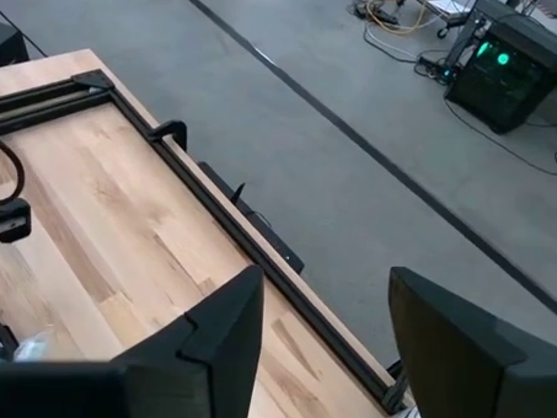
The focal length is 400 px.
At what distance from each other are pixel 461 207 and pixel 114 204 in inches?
77.80

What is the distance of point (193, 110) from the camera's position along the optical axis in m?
2.19

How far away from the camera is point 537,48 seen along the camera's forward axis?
2436 mm

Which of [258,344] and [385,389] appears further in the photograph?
[385,389]

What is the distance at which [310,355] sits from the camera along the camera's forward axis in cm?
58.2

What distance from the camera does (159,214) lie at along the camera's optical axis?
2.222 feet

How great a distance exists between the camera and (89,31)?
2.42 m

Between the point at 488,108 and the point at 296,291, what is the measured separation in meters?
2.65

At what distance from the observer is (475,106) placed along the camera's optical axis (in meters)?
2.77

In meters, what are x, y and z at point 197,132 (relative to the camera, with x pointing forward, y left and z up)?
(2.094, 0.421, 0.400)

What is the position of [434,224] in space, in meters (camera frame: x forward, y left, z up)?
(2.048, -0.812, -0.080)

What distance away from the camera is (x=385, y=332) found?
1607 millimetres

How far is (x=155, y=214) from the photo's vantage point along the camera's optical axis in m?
0.68

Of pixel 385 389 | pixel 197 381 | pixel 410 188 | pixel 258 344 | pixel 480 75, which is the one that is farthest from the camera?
pixel 480 75

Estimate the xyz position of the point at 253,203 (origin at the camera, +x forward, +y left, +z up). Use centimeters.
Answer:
(188.2, 11.4, 2.6)

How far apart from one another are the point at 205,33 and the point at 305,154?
119.1cm

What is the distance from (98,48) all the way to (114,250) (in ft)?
7.02

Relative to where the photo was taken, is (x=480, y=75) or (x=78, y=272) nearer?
(x=78, y=272)

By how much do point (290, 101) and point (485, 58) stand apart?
4.442 ft

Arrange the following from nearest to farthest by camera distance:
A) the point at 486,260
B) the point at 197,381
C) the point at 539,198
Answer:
the point at 197,381, the point at 486,260, the point at 539,198

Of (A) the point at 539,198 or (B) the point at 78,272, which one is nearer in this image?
(B) the point at 78,272

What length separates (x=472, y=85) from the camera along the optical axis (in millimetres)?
2730

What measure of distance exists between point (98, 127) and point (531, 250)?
2.18m
